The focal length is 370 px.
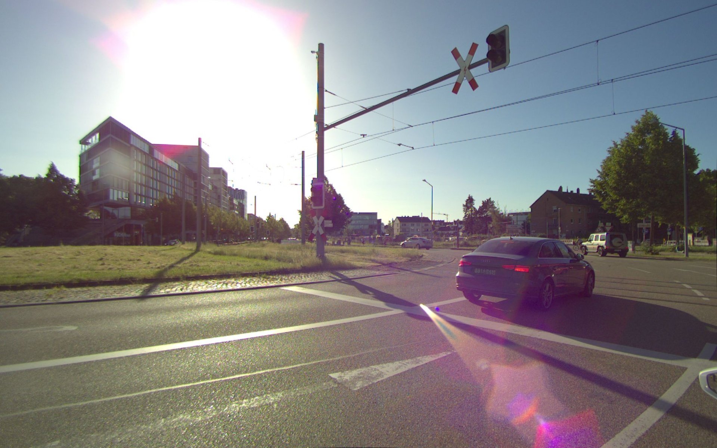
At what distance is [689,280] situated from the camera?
11.5 metres

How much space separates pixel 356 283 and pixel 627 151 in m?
33.1

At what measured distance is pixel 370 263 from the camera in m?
15.5

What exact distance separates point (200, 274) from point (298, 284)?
10.1 feet

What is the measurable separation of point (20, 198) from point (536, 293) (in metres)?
70.8

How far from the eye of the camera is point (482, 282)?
673 cm

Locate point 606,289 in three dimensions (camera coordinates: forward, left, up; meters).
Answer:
(9.75, -6.50, -1.60)

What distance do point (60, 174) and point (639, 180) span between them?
74.0 metres

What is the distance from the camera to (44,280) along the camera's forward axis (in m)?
9.05

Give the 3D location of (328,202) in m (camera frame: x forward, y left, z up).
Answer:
(78.39, 7.04, 5.02)

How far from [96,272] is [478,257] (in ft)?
32.3

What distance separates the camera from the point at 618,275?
12515 mm

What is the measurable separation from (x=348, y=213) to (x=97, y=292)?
71.9 meters

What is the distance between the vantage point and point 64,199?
56.5 m

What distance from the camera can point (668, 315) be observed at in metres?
6.59

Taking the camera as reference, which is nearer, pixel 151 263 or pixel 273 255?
pixel 151 263

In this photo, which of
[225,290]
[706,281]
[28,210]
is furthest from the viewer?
[28,210]

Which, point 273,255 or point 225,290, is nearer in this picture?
point 225,290

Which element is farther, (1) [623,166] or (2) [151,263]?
(1) [623,166]

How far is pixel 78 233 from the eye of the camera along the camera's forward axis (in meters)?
78.2

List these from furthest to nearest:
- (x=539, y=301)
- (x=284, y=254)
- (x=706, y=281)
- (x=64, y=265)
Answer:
1. (x=284, y=254)
2. (x=64, y=265)
3. (x=706, y=281)
4. (x=539, y=301)

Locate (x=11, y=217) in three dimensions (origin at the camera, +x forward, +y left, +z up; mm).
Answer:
(50494, 48034, 1235)

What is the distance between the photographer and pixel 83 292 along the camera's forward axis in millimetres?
8076
